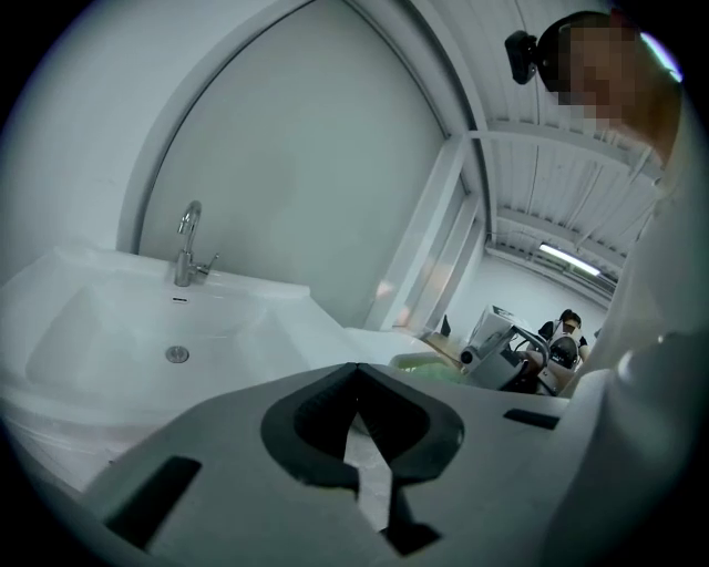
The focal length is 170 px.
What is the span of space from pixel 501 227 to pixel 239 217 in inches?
162.66

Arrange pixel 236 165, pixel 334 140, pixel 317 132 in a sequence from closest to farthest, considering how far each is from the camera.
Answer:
1. pixel 236 165
2. pixel 317 132
3. pixel 334 140

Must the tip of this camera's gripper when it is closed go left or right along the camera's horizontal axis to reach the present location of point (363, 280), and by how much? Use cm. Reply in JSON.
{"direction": "right", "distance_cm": 5.9}

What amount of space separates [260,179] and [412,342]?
1.758m

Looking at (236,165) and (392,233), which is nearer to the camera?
(236,165)

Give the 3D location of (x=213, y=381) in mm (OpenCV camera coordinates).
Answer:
(-374, 261, 322)

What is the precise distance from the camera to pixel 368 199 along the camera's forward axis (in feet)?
3.291

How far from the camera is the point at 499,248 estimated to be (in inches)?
127.71

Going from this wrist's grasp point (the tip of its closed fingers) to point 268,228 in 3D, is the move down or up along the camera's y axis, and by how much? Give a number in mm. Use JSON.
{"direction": "up", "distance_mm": 302}

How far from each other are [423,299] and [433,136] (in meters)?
1.963

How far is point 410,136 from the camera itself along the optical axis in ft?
3.279

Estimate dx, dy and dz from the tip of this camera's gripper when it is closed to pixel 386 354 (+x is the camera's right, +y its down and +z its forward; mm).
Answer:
(216, 472, 1036)

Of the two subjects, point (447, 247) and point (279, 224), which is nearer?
point (279, 224)

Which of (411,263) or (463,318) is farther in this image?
(463,318)

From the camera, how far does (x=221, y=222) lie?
552mm

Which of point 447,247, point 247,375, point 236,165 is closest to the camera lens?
point 247,375

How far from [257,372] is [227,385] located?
0.094 meters

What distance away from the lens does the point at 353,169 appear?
850mm

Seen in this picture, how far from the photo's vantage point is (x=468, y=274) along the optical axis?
2.934 metres

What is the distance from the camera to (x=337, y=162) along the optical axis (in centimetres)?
77.2

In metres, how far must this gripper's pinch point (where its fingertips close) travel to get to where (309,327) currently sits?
0.495

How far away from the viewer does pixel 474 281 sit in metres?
3.543

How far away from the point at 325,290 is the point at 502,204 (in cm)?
322.3

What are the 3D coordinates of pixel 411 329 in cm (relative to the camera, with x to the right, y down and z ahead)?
(82.4, 68.7, 233.0)

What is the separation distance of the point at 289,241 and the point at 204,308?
493 mm

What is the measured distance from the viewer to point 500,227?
8.825 ft

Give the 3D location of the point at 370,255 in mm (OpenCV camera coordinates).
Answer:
(113, -203, 1217)
